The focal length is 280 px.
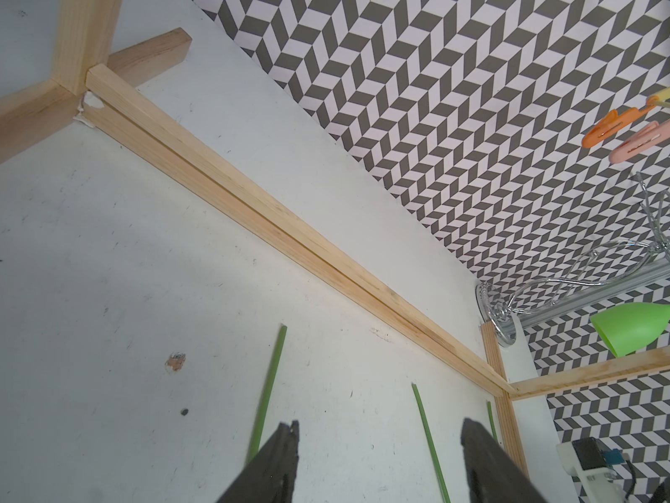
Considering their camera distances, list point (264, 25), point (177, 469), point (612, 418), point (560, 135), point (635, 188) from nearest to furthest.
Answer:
point (177, 469) → point (264, 25) → point (560, 135) → point (635, 188) → point (612, 418)

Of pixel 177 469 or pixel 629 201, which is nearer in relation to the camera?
pixel 177 469

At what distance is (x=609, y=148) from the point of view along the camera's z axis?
1.410 ft

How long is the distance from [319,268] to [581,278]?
2.347ft

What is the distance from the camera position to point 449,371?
39.3 centimetres

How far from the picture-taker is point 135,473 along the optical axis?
15.1cm

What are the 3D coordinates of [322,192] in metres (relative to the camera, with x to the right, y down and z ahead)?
(-0.013, -0.074, 0.395)

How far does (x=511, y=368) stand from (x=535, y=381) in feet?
0.521

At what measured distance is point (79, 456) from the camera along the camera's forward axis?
0.470 feet

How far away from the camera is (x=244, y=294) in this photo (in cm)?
24.3

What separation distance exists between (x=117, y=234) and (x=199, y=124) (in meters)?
0.145

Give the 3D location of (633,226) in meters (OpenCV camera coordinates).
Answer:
(0.620, -0.051, 0.521)

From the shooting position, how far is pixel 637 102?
0.383 metres

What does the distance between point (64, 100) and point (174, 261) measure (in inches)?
4.22

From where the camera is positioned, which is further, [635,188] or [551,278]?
[551,278]

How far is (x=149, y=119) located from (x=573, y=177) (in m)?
0.611

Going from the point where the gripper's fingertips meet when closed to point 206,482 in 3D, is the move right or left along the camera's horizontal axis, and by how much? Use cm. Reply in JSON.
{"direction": "left", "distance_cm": 8.5}

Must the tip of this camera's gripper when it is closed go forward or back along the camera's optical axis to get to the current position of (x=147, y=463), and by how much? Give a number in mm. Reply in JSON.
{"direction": "forward", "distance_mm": 64}

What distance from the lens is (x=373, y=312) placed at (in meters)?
0.328

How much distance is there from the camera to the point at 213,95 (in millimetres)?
336

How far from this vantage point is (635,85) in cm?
36.9

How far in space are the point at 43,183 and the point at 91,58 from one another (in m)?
0.075

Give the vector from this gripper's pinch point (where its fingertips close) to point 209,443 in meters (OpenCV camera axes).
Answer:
(-0.087, 0.055, 0.085)

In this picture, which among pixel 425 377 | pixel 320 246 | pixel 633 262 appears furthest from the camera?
pixel 633 262

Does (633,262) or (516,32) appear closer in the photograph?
(516,32)

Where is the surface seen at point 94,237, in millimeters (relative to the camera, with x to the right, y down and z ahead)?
(-148, -7, 195)

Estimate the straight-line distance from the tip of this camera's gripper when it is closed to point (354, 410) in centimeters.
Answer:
18.5
